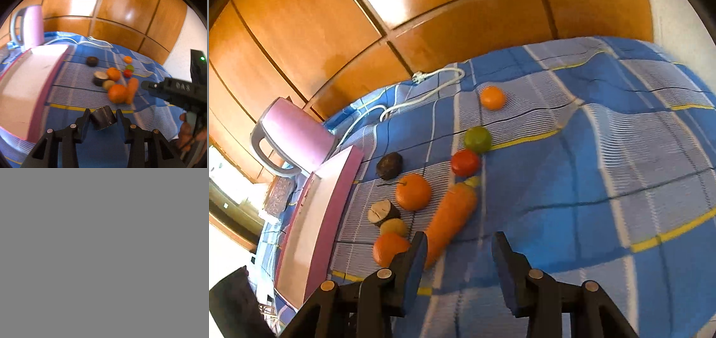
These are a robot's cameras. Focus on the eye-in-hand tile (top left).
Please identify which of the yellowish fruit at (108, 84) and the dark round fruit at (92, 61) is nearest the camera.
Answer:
Checking the yellowish fruit at (108, 84) against the dark round fruit at (92, 61), the one with less depth is the yellowish fruit.
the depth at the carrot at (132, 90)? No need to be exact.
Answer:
The distance from the camera to the carrot at (132, 90) is 179mm.
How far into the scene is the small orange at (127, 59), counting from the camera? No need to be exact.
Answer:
The z-distance from the camera to the small orange at (127, 59) is 311mm.
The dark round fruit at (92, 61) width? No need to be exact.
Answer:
Edge to edge, the dark round fruit at (92, 61) spans 37mm.
